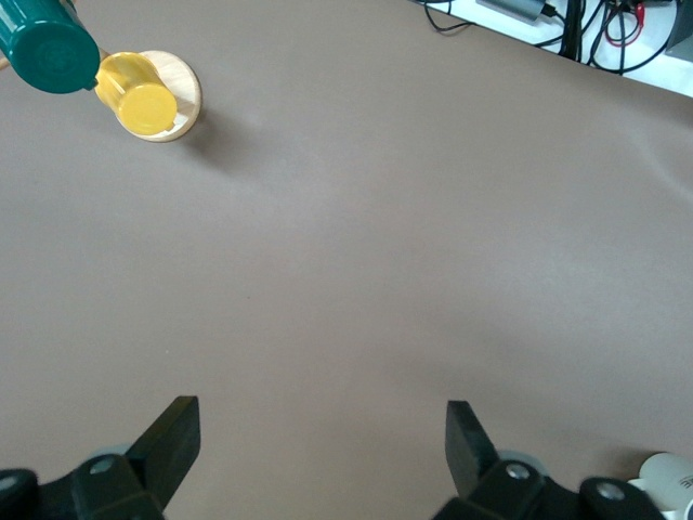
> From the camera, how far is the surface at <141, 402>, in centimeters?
66.2cm.
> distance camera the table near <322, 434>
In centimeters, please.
65.6cm.
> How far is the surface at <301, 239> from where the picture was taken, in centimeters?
63.7cm.
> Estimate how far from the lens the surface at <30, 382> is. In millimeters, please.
664mm.
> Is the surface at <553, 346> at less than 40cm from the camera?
No.
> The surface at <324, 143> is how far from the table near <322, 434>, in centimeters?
44.9cm.
